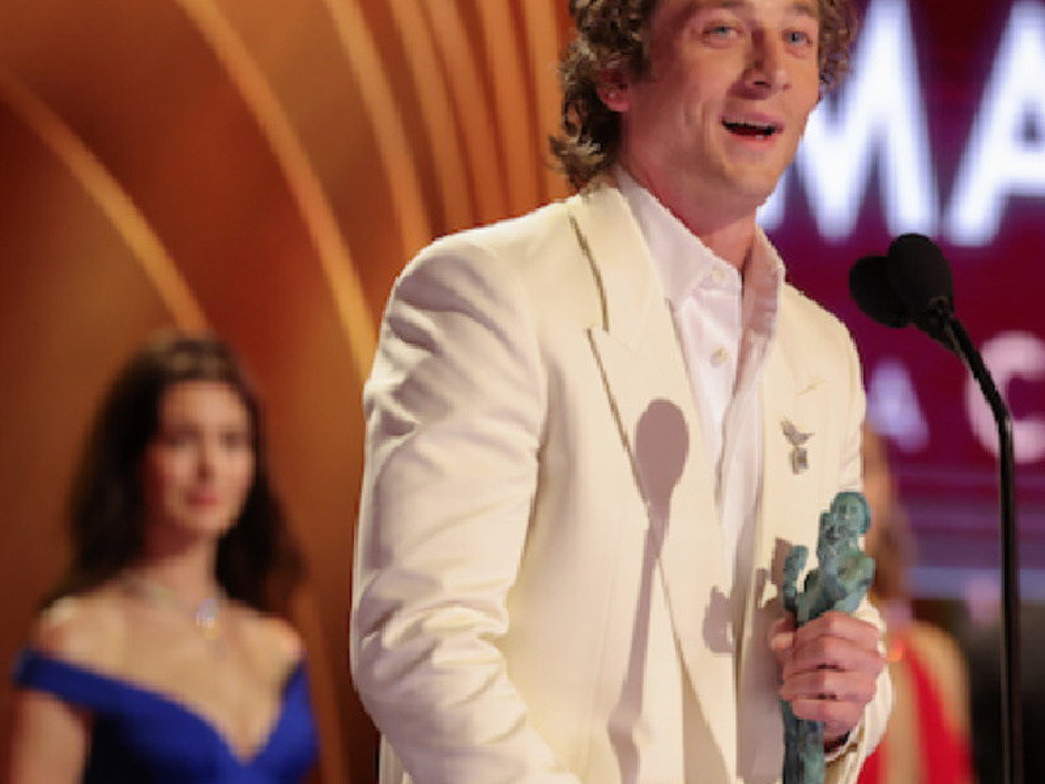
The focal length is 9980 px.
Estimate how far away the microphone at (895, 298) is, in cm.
657.4
